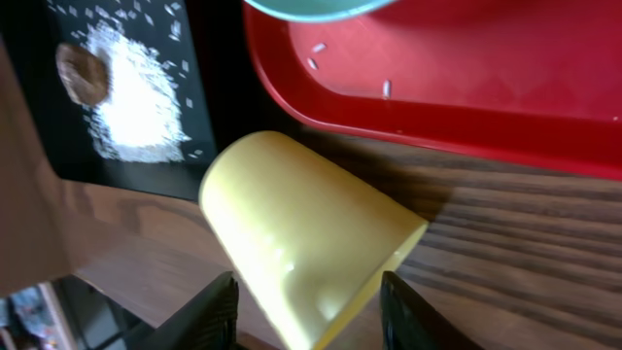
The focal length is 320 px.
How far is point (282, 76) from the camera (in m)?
0.148
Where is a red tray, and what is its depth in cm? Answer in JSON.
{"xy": [466, 97], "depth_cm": 11.5}
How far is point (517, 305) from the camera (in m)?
0.131
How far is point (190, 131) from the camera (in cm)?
22.0
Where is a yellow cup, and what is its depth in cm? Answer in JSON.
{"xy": [302, 238], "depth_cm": 10.9}
